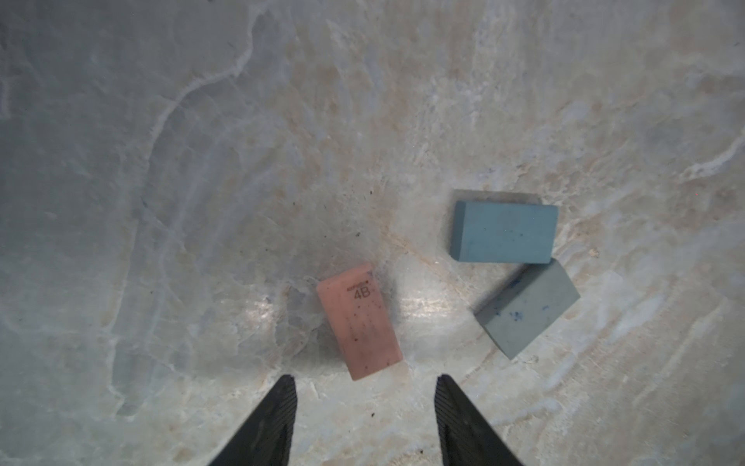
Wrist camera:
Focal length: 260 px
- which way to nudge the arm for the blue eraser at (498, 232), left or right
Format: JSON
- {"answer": "right"}
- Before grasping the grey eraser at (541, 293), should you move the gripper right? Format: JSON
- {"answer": true}
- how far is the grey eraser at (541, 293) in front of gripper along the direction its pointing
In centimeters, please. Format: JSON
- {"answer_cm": 3.5}
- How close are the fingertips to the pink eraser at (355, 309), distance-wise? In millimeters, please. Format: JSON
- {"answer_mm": 27}
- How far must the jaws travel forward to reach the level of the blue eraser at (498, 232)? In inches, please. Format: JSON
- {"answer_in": 1.5}
